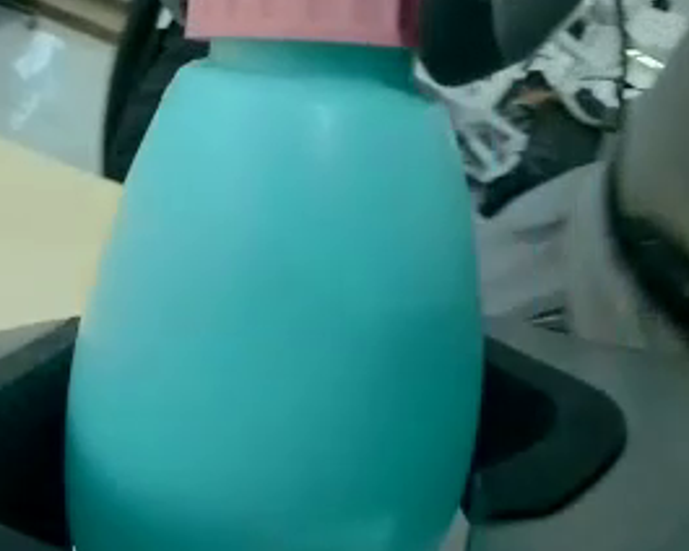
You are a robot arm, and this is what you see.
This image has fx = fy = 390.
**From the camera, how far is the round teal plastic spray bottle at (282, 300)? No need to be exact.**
6cm

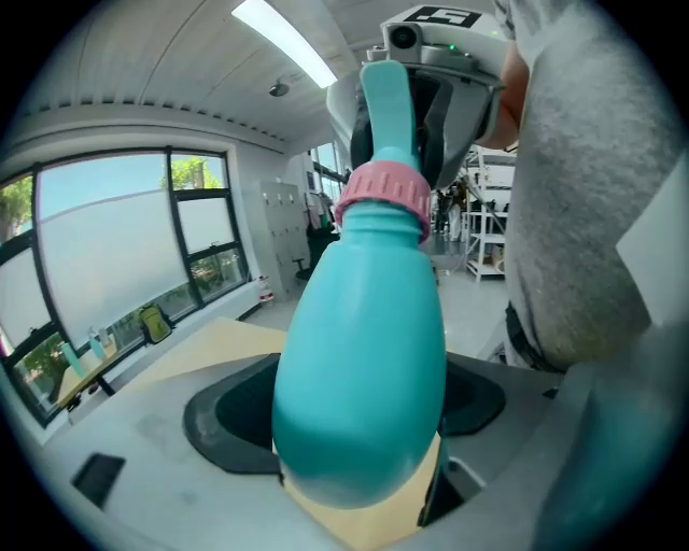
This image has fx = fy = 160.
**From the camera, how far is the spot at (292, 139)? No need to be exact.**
263cm

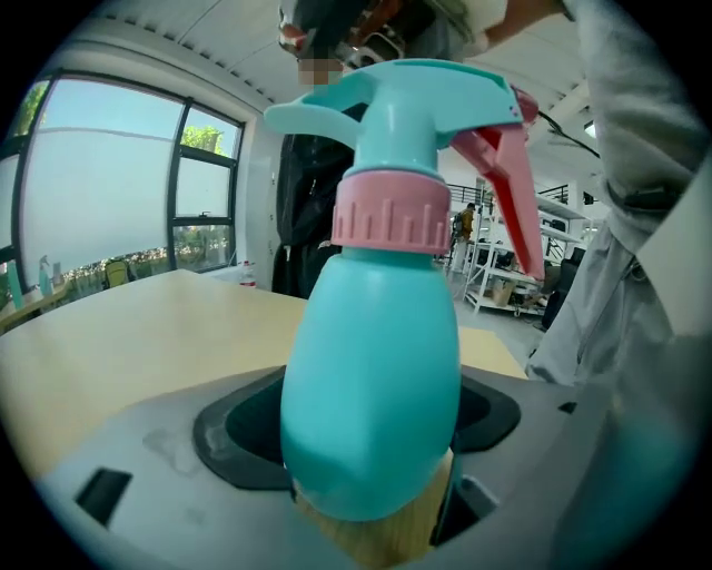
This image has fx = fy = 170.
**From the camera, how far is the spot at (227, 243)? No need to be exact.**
215cm

